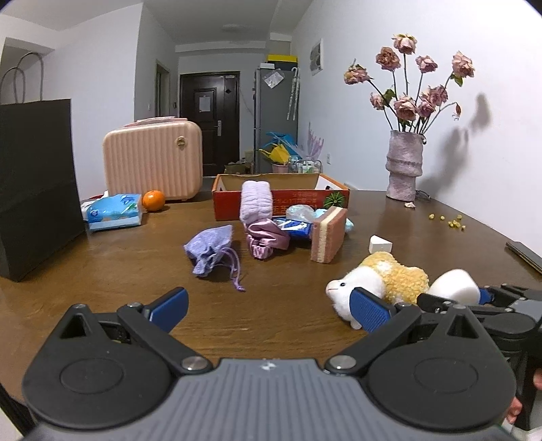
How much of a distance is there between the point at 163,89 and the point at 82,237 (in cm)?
407.9

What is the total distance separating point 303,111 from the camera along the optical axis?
281.2 cm

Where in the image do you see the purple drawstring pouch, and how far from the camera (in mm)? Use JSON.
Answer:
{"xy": [210, 249], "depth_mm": 338}

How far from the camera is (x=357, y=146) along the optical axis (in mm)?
1550

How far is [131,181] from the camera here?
2.179 feet

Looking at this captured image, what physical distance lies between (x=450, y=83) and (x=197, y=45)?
14.998 feet

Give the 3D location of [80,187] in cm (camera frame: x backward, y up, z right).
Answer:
(-253.3, 50.0, -241.3)

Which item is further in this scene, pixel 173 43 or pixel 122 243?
pixel 173 43

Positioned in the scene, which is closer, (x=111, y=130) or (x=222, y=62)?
(x=111, y=130)

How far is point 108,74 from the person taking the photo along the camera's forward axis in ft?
6.902

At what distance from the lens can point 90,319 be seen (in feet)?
0.235

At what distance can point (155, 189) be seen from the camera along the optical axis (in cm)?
68.7

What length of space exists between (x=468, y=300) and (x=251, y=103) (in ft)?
16.495

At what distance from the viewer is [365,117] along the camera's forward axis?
1400 mm

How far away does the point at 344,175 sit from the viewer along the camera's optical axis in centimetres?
182.0

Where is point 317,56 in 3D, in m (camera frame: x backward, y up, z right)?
(-2.053, 1.679, 0.471)

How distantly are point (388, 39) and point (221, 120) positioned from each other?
407.4 cm

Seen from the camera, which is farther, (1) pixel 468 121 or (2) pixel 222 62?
(2) pixel 222 62
